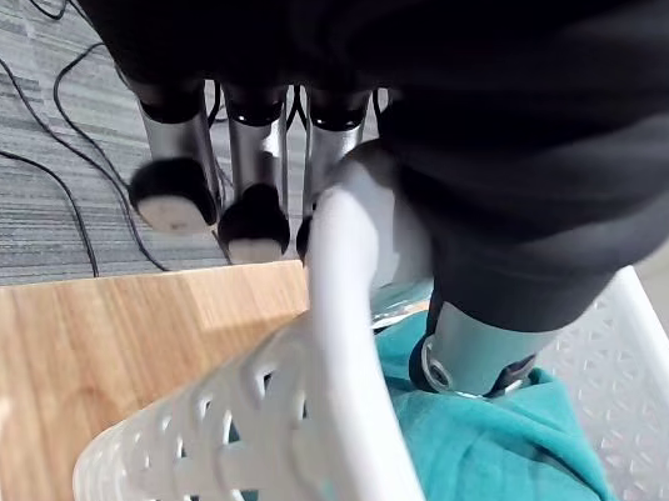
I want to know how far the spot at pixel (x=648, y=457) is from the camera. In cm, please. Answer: The spot at pixel (x=648, y=457) sits about 17.0 cm away.
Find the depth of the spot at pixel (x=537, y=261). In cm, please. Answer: It's about 4.6 cm away.
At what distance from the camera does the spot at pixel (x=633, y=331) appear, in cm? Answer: Approximately 17.3 cm.
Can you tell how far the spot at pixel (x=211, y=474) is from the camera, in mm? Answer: The camera is 62 mm from the spot at pixel (x=211, y=474).
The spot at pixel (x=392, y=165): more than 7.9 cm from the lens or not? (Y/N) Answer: N
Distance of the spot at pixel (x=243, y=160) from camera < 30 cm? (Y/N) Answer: Y
